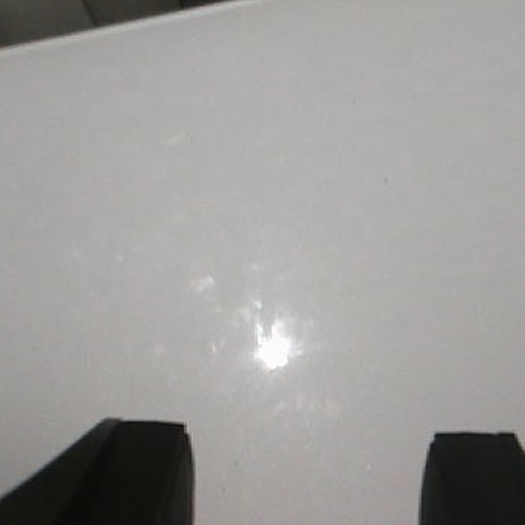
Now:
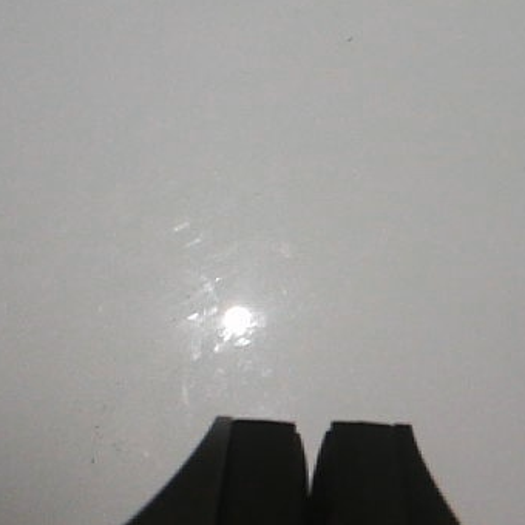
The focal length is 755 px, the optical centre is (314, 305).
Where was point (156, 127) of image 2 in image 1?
[200, 281]
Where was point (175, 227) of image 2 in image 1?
[223, 391]
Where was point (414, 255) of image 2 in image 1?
[463, 416]
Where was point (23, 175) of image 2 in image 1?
[74, 338]
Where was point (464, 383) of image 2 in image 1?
out of view
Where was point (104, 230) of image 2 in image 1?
[154, 396]
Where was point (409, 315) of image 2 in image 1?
hidden
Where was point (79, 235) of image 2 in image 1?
[130, 402]
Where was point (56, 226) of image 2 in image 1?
[108, 392]
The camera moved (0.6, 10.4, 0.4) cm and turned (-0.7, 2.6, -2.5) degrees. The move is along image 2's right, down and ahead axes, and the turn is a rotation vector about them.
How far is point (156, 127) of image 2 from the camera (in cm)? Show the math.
In image 1: (200, 281)
Lens distortion: small
Corrected for the turn = (200, 281) rotated by (0.7, -2.6, 2.5) degrees = (166, 266)
Parallax in y = 266 - 127 = 139 px
Pixels from centre = 266 - 305 = -39 px
Depth = (focal length * move down - pixels from centre * move ahead) / parallax = (755 * 10.4 - (-39) * 0.4) / 139 = (7852 - (-15.6)) / 139 = 7867.6 / 139 = 56.6 cm
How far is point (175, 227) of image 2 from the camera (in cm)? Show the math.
In image 1: (223, 391)
Lens distortion: small
Corrected for the turn = (223, 391) rotated by (0.7, -2.6, 2.5) degrees = (185, 377)
Parallax in y = 377 - 227 = 150 px
Pixels from centre = 377 - 305 = 72 px
Depth = (focal length * move down - pixels from centre * move ahead) / parallax = (755 * 10.4 - 72 * 0.4) / 150 = (7852 - 28.8) / 150 = 7823.2 / 150 = 52.2 cm
